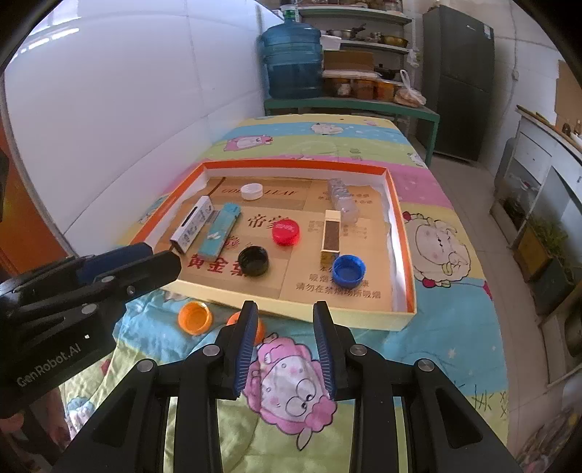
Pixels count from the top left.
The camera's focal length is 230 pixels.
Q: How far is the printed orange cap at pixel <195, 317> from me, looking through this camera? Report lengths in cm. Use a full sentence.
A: From where the picture was taken, the printed orange cap at pixel <195, 317> is about 18.7 centimeters away.
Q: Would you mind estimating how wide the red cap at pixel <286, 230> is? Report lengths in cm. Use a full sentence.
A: Edge to edge, the red cap at pixel <286, 230> spans 2.8 centimeters.
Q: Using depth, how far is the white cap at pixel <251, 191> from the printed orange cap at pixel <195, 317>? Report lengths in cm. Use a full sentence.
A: distance from the white cap at pixel <251, 191> to the printed orange cap at pixel <195, 317> is roughly 18.3 centimeters
